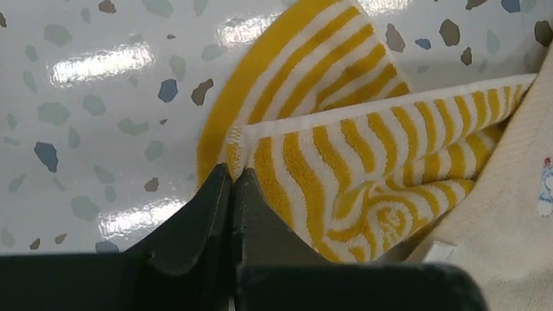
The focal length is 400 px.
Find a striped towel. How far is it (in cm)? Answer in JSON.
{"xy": [360, 161], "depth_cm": 21.8}
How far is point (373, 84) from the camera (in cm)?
27.2
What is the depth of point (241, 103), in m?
0.27
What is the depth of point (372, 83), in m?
0.27
